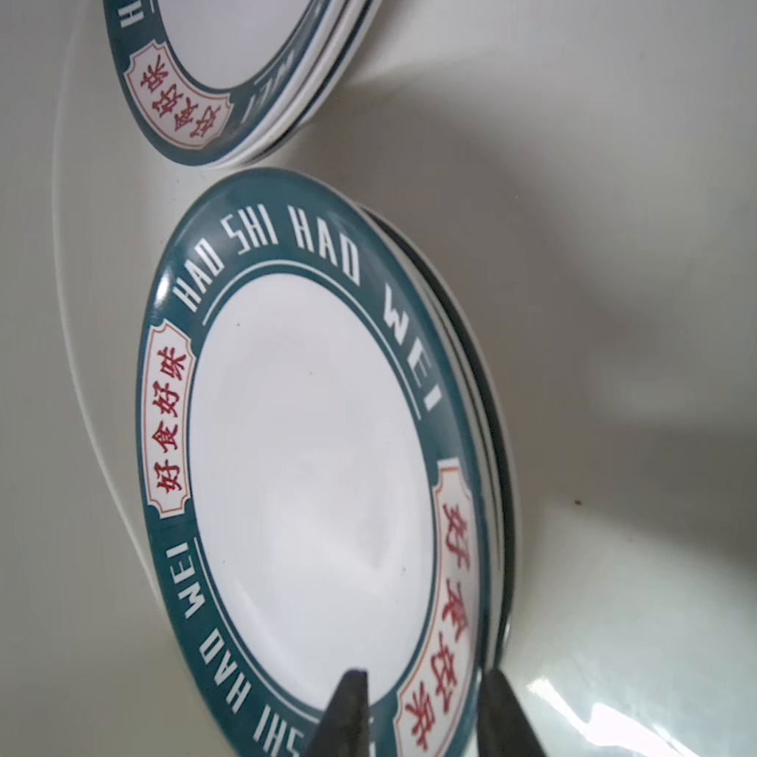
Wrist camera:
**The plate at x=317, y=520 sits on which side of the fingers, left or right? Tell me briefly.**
Left, that's it.

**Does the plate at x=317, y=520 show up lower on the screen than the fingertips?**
No.

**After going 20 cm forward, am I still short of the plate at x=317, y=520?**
no

